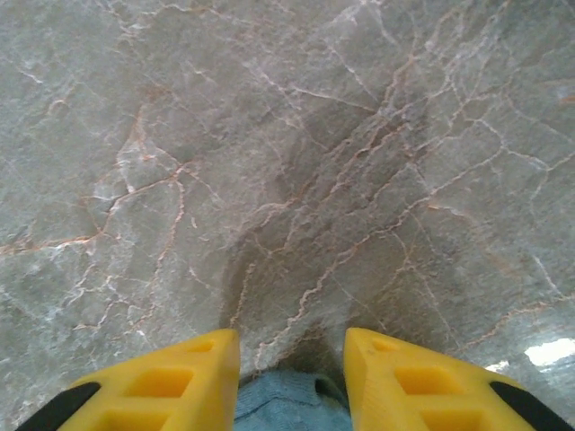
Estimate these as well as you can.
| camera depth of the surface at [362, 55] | 0.078 metres |
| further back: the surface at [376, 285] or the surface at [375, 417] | The surface at [376, 285] |
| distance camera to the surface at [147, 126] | 0.091 metres |
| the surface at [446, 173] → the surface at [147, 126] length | 0.075 metres |
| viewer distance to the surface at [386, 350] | 0.078 metres |
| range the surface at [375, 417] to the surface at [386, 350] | 0.018 metres |
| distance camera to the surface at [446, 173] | 0.080 metres |
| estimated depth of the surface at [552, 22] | 0.070 metres |
